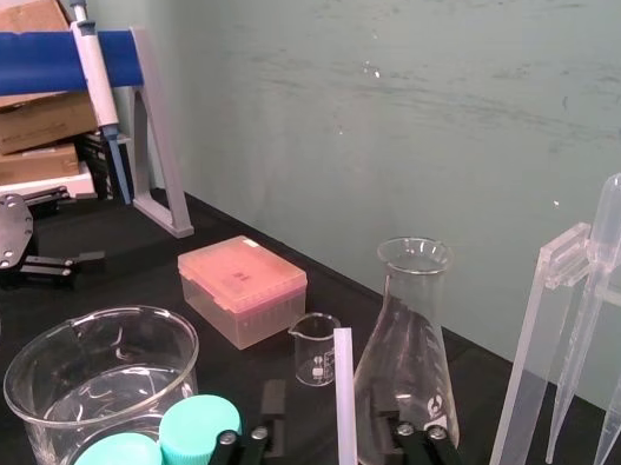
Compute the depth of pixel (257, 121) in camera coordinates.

1.08 meters.

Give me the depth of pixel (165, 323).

Pixel (165, 323) sits about 0.28 meters away.

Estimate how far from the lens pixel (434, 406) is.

Approximately 0.29 meters.

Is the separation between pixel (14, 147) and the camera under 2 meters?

yes

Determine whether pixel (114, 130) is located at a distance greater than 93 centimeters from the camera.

no

